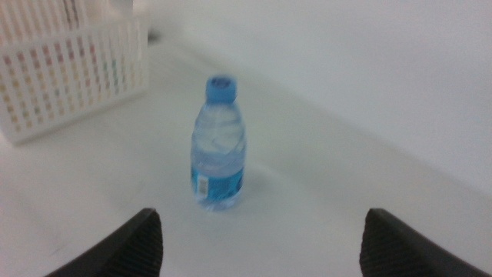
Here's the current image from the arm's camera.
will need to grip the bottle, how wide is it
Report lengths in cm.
6.2 cm
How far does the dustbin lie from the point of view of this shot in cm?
49.4 cm
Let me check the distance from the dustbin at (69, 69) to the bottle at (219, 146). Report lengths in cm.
27.5 cm
